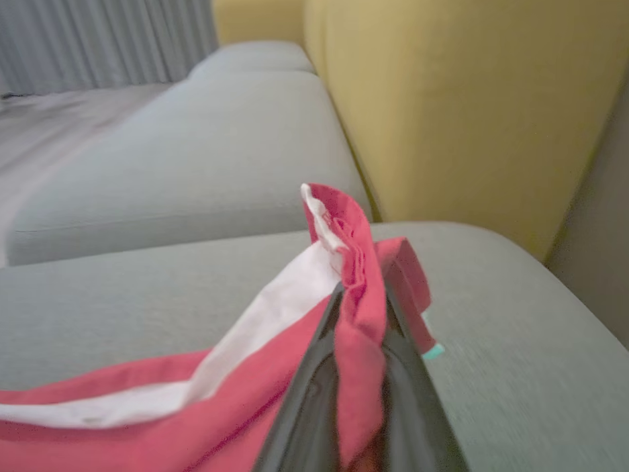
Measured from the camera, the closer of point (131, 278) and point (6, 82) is point (131, 278).
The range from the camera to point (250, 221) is 50.2 cm.
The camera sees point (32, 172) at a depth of 165.9 cm.
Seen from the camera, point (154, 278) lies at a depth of 31.9 cm.
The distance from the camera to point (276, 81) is 114.0 cm.
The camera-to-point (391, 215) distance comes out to 54.4 cm.
